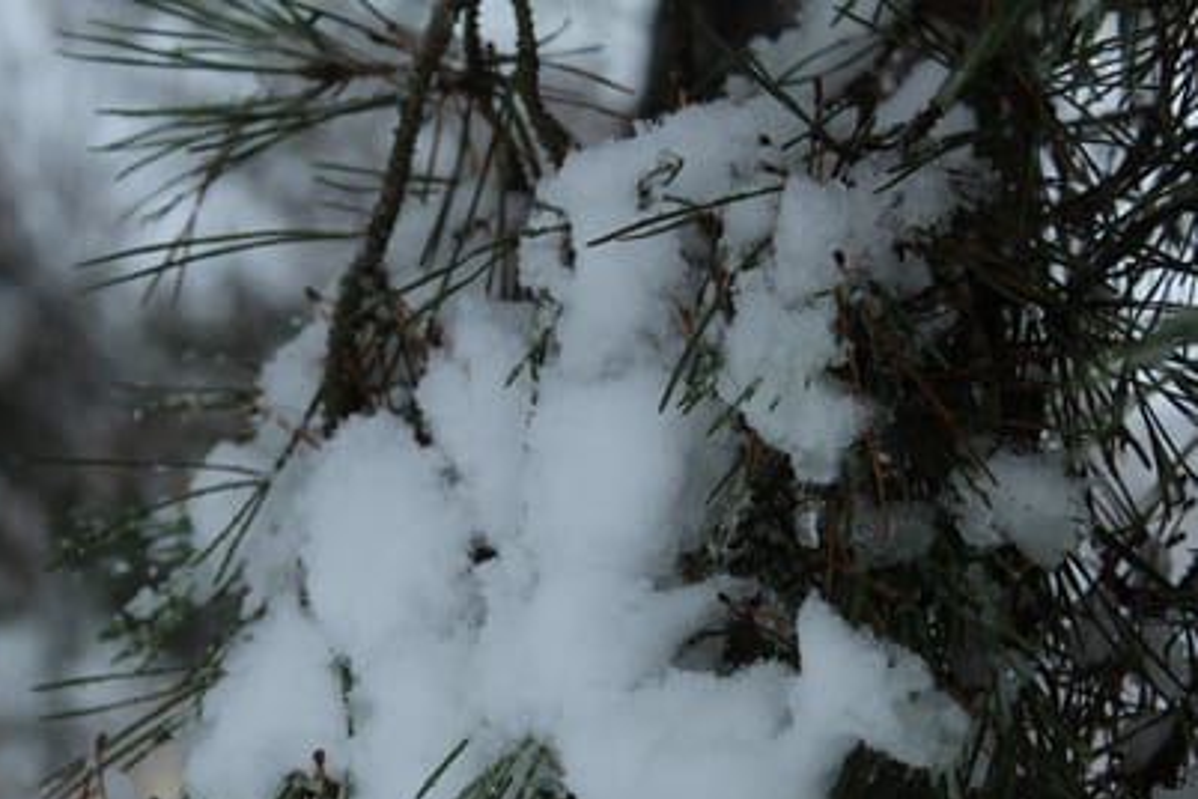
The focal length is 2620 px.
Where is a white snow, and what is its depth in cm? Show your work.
Location: (1020, 505)
Edge pixels: (955, 490), (1083, 520)
Span in pixels = √((1083 - 955)² + (520 - 490)²) = 131 px
Real span ≈ 5.1 cm
Distance from the camera = focal length · real span / span in pixels = 2620 · 5.1 / 131 = 102.0 cm
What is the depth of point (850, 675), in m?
0.961
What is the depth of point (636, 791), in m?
0.993
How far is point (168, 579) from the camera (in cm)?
129.7
